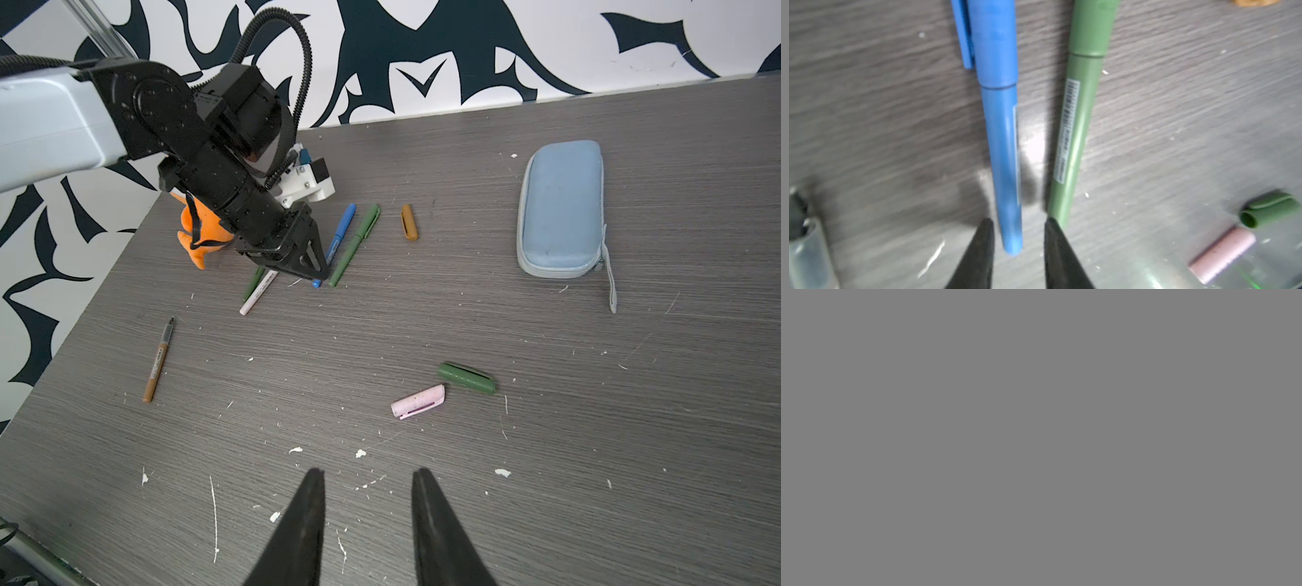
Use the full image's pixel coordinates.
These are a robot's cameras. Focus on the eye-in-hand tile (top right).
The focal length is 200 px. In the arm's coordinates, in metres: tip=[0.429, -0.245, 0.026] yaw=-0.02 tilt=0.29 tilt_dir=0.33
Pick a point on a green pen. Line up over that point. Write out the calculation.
Green pen: pixel (1075, 129)
Spot straight below the gripper: (1015, 233)
Offset right in the image ≈ 0.022 m
Offset up in the image ≈ 0.047 m
Image right, in the arm's axes = (cos(yaw), sin(yaw)) = (cos(-0.02), sin(-0.02)) = (1.000, -0.020)
Image up, in the arm's axes = (-sin(yaw), cos(yaw)) = (0.020, 1.000)
Move = offset right × image right + offset up × image up = 0.022 × (1.000, -0.020) + 0.047 × (0.020, 1.000) = (0.023, 0.047) m
Goal = tip + move = (0.429, -0.245) + (0.023, 0.047) = (0.452, -0.198) m
Length of the move = √(0.023² + 0.047²) = 0.052 m
Lined up before moving (within 0.02 m)? 0.052 ≥ 0.02, so no
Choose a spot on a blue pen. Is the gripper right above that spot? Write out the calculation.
Blue pen: pixel (998, 129)
Spot straight below the gripper: (1015, 233)
Offset right in the image ≈ -0.007 m
Offset up in the image ≈ 0.051 m
Image right, in the arm's axes = (cos(yaw), sin(yaw)) = (cos(-0.02), sin(-0.02)) = (1.000, -0.020)
Image up, in the arm's axes = (-sin(yaw), cos(yaw)) = (0.020, 1.000)
Move = offset right × image right + offset up × image up = -0.007 × (1.000, -0.020) + 0.051 × (0.020, 1.000) = (-0.006, 0.051) m
Goal = tip + move = (0.429, -0.245) + (-0.006, 0.051) = (0.423, -0.194) m
Length of the move = √((-0.006)² + 0.051²) = 0.051 m
Lined up (within 0.02 m)? 0.051 ≥ 0.02, so no
